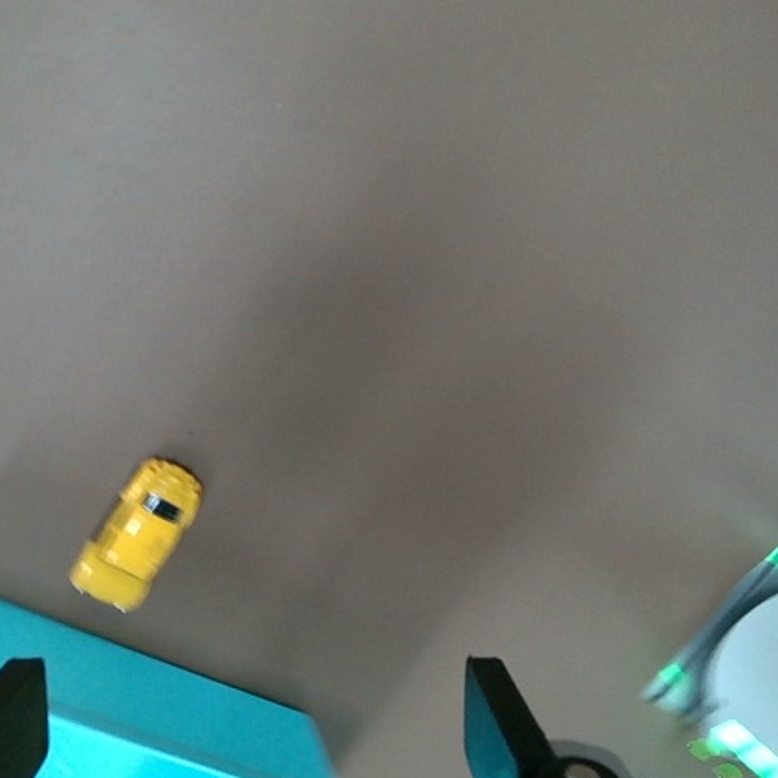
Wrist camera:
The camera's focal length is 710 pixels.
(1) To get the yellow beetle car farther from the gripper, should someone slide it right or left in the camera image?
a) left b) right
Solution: a
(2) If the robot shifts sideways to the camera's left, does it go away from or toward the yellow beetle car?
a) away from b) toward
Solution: b
